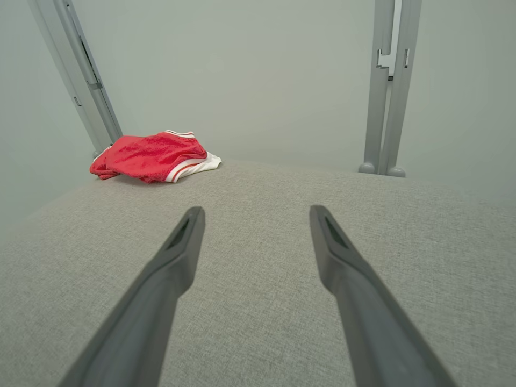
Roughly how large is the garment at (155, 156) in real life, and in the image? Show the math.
Physical size ≈ 25.3 cm
Edges: (95, 158), (214, 155)
Apparent size = √((214 − 95)² + (158 − 155)²) = 119 px
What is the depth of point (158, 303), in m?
0.068
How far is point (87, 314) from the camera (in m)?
0.251
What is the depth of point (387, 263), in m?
0.241
